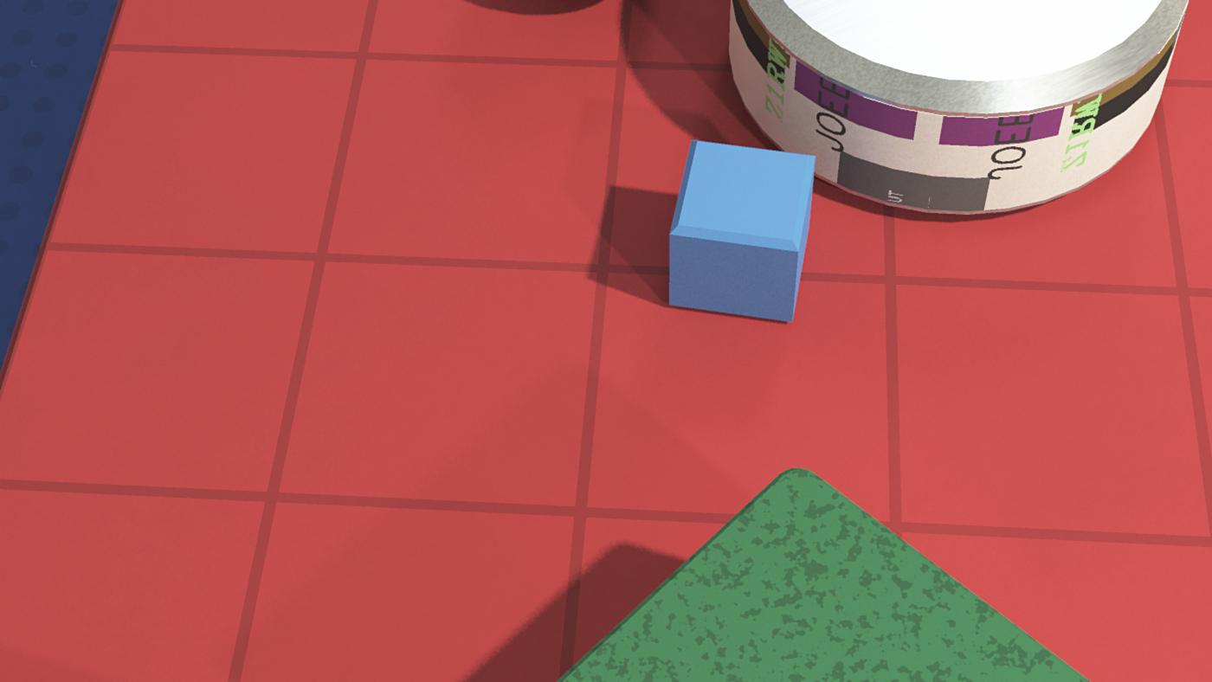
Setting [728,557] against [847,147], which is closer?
[728,557]

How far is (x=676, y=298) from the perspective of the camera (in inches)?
13.73

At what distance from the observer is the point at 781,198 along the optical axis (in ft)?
1.11

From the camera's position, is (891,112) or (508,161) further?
(508,161)

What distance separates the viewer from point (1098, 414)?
1.101 feet

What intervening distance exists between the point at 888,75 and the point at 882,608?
10.8cm

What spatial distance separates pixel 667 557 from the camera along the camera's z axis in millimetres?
321

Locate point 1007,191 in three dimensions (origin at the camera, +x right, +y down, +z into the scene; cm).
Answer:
(7.3, -2.7, 35.4)

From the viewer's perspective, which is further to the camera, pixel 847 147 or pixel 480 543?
pixel 847 147

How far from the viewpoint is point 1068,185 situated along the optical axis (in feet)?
1.18

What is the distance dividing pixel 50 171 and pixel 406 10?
37.50 inches

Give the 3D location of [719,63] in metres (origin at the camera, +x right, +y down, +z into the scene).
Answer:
(0.023, -0.056, 0.389)

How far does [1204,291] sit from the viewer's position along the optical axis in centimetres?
35.1

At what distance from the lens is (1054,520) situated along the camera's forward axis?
12.72 inches

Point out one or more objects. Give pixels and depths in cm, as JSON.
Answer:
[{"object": "cube", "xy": [740, 230], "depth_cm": 33.3}]

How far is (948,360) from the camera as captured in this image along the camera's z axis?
1.127 feet

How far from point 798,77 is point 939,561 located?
9.2 centimetres
